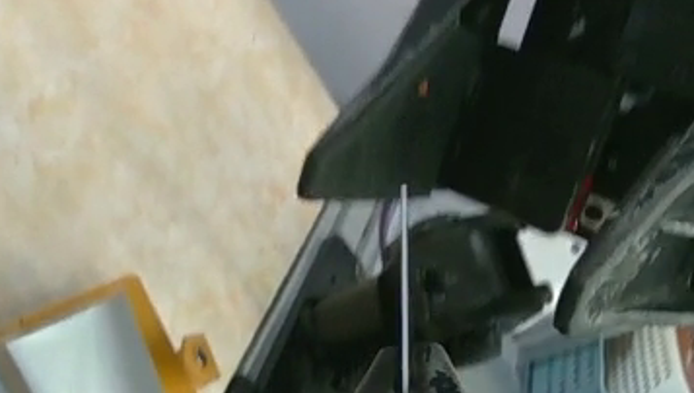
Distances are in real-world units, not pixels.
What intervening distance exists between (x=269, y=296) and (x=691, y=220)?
373 millimetres

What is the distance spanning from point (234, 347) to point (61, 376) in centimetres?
14.6

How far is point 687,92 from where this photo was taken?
0.728 ft

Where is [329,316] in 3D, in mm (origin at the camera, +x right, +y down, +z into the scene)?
(-10, 75, 526)

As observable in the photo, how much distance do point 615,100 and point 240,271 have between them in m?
0.328

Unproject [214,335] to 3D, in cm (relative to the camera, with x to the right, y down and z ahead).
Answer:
(-7.4, 7.9, 47.7)

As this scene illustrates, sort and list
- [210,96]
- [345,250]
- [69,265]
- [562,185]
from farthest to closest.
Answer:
1. [345,250]
2. [210,96]
3. [69,265]
4. [562,185]

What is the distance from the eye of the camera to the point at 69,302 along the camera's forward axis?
0.370 m

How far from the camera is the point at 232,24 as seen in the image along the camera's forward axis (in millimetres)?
646

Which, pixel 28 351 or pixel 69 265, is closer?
pixel 28 351

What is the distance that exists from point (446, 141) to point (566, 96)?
0.123 feet

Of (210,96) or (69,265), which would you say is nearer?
(69,265)

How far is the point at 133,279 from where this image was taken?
393 mm

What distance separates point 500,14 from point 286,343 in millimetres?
320

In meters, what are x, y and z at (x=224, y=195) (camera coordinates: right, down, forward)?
(-0.076, 0.000, 0.542)

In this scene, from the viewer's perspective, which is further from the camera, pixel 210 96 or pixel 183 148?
pixel 210 96

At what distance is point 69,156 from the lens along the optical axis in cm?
44.1

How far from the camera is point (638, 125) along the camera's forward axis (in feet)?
0.794

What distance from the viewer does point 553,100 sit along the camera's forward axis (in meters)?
0.246

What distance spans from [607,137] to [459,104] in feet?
0.145

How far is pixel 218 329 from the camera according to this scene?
19.07 inches

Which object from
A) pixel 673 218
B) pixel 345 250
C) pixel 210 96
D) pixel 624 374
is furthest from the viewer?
pixel 624 374

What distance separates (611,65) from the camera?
0.787 ft
